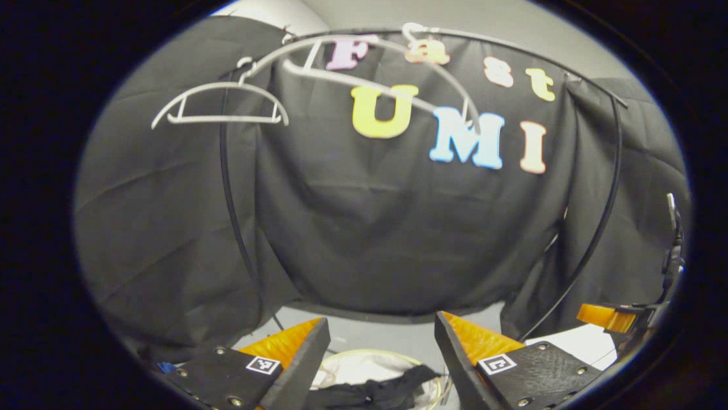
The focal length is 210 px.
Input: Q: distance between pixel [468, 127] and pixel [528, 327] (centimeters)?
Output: approximately 130.1 cm
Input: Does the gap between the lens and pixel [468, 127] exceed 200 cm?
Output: no
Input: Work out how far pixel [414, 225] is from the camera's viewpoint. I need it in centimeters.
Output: approximately 91.5 cm
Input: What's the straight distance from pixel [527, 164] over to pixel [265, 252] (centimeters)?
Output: approximately 146.2 cm
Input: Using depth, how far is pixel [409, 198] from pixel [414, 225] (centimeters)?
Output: approximately 14.3 cm
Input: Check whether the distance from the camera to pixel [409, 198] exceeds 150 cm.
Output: no
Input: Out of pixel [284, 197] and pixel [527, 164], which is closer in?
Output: pixel [527, 164]
